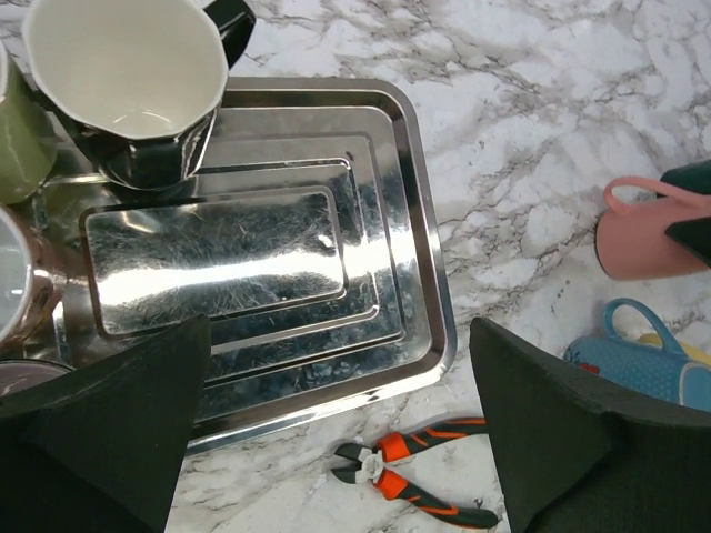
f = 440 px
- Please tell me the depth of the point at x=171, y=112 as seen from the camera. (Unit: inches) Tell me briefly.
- The camera sees the point at x=171, y=112 at a depth of 11.1 inches.
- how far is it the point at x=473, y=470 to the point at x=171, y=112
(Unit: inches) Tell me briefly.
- Going straight from the point at x=473, y=470 to the point at x=171, y=112 covers 14.6 inches.
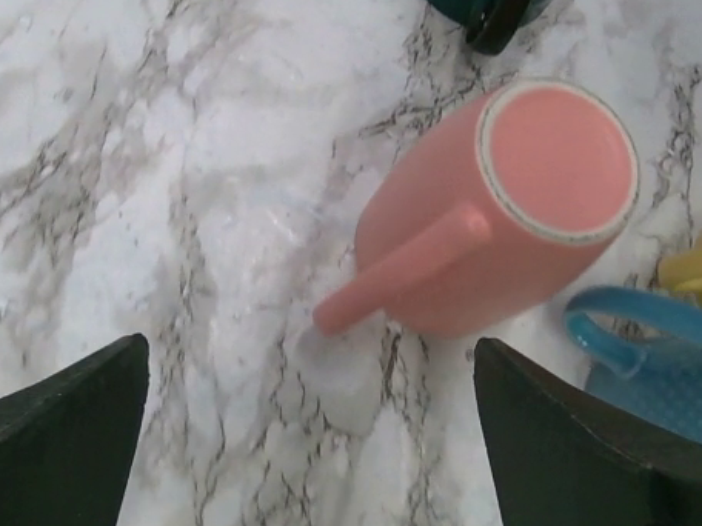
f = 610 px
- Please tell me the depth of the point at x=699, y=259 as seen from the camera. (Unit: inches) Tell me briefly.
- The camera sees the point at x=699, y=259 at a depth of 10.6 inches.
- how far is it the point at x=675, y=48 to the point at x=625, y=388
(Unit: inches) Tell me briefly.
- Going straight from the point at x=675, y=48 to the point at x=625, y=388 covers 8.6 inches.
